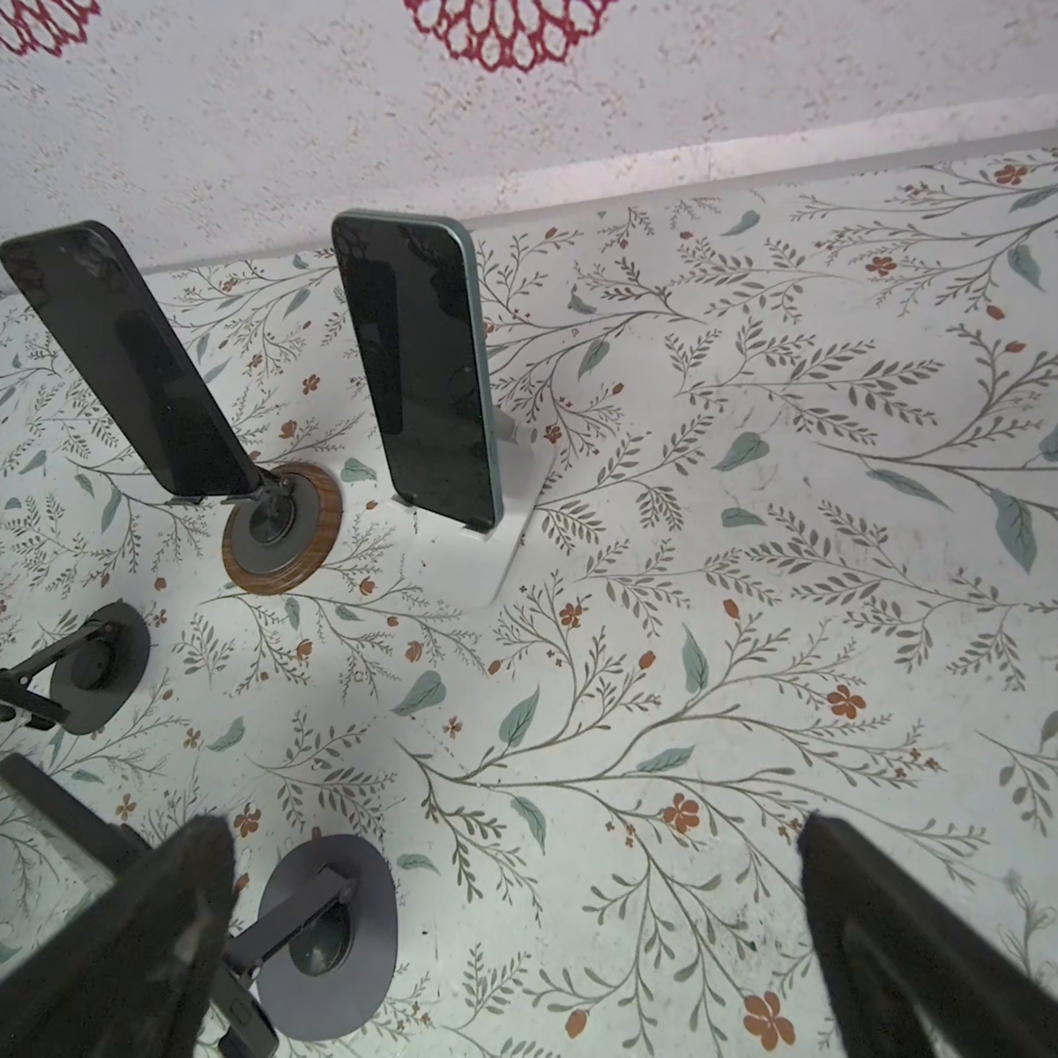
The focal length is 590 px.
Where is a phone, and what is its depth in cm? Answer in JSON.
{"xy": [405, 258], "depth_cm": 24.1}
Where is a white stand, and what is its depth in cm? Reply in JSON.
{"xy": [458, 560], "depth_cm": 35.9}
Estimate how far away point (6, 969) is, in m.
0.350
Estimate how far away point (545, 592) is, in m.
0.342
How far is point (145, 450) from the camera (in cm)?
34.7
